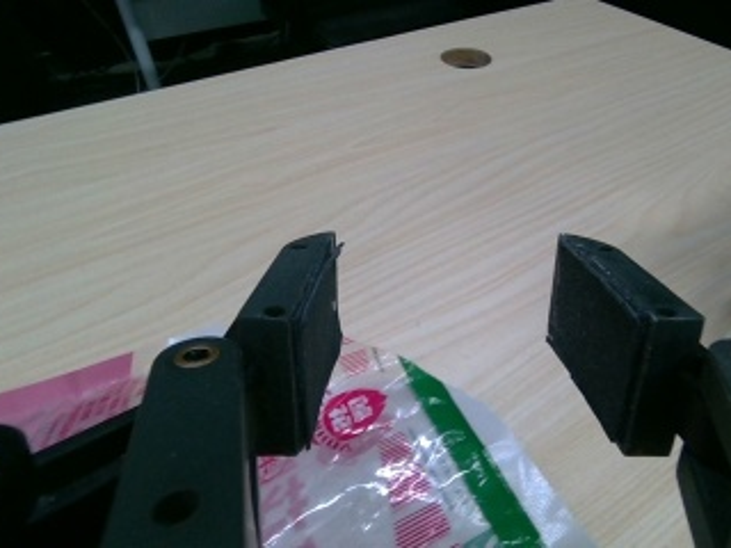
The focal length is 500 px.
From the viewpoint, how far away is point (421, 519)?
0.148 metres

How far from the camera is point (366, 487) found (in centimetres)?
15.7

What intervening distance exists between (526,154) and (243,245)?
0.686 feet

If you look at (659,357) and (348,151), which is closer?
(659,357)

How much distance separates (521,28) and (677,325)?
549 mm

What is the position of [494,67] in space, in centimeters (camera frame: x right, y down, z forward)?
(12.2, -19.5, 45.8)

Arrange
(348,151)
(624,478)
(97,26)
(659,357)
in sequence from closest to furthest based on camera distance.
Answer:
1. (659,357)
2. (624,478)
3. (348,151)
4. (97,26)

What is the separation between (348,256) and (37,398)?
15.4 cm

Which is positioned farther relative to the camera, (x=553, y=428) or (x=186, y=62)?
(x=186, y=62)

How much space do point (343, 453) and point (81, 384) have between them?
0.375ft

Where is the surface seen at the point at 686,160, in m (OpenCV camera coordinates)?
(0.235, -0.083, 0.340)

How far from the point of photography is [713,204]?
0.999ft

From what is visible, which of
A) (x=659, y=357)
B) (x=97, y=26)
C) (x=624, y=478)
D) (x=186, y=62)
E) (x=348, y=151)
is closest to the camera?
(x=659, y=357)

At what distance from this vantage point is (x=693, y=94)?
41.2 cm

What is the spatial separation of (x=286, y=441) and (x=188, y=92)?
0.418 metres

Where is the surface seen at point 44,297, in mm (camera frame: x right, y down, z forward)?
(-166, 13, 274)

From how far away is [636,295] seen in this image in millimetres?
77

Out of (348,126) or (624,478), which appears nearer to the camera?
(624,478)

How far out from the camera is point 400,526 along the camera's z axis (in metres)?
0.148

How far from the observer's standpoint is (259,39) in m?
1.979

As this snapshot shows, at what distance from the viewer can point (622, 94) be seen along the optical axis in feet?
1.362

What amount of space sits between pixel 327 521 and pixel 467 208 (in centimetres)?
21.1

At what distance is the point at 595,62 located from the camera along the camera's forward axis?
0.462m
